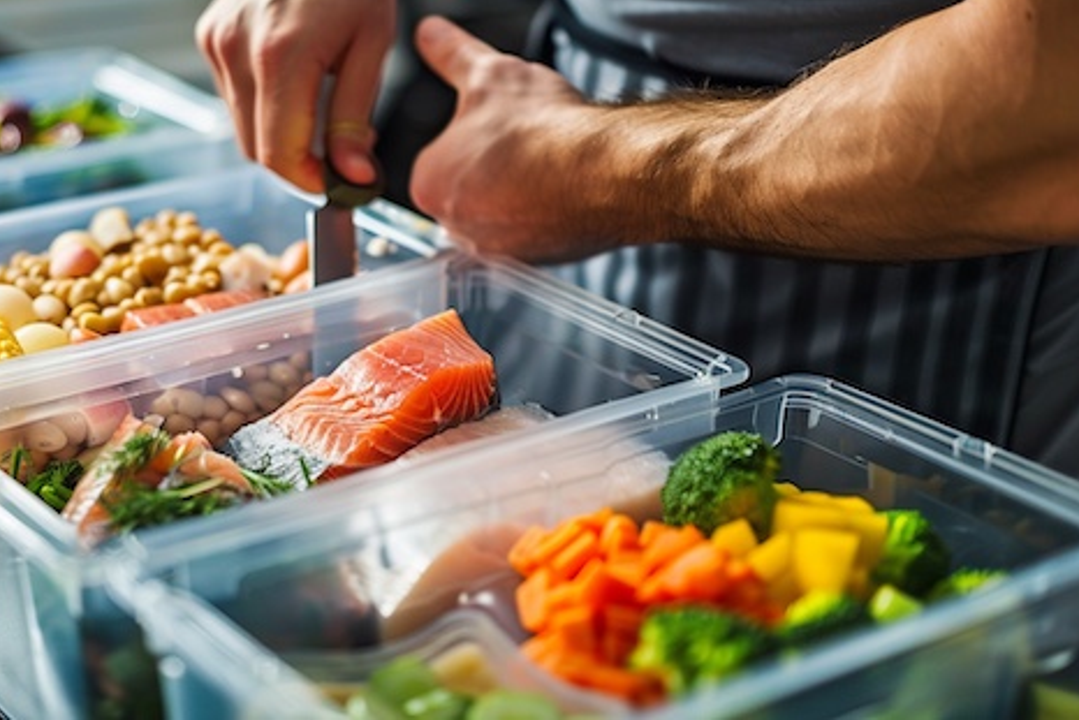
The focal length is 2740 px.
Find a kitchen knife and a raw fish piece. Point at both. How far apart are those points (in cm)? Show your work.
Kitchen knife: at (336, 251), depth: about 116.2 cm
Raw fish piece: at (373, 403), depth: about 102.1 cm
Offset in the image plane: about 6.2 cm
Depth offset = 116.2 - 102.1 = 14.1 cm
Distance = sqrt(offset in the image plane^2 + depth offset^2) = sqrt(6.2^2 + 14.1^2) = 15.4 cm
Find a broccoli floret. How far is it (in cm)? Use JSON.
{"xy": [695, 647], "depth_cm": 83.7}
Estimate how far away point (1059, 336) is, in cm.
120.7
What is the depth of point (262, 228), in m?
1.280
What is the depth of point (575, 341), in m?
1.087
